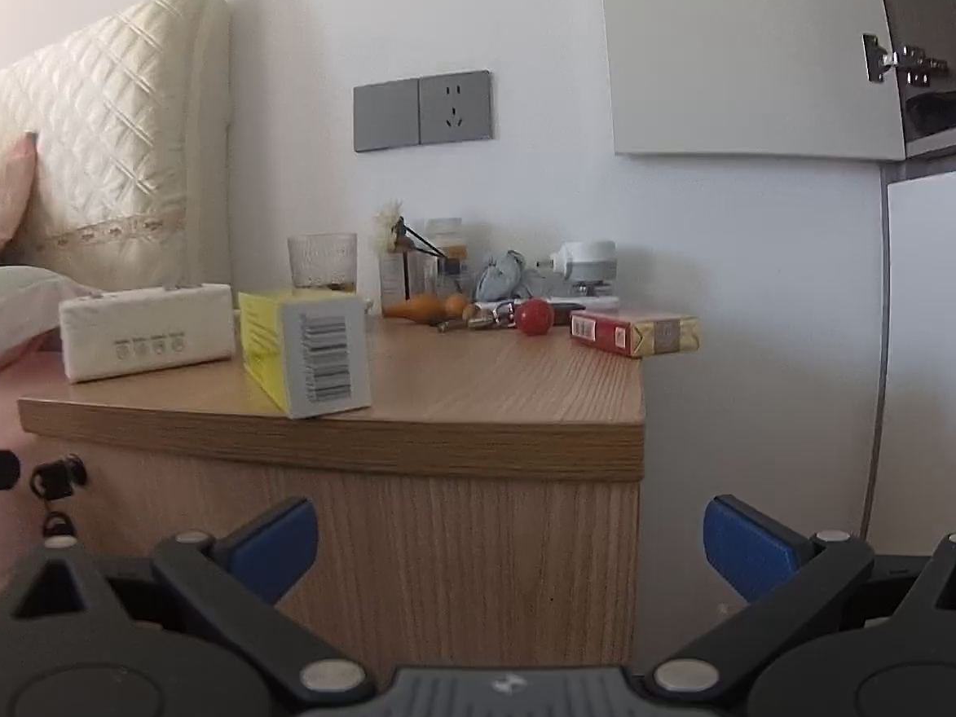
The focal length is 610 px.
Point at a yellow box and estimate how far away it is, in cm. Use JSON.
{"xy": [304, 340], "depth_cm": 24.4}
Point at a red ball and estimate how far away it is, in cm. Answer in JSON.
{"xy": [535, 314], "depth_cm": 46.2}
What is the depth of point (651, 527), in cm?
71.5
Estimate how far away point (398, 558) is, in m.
0.27
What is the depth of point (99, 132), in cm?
59.8
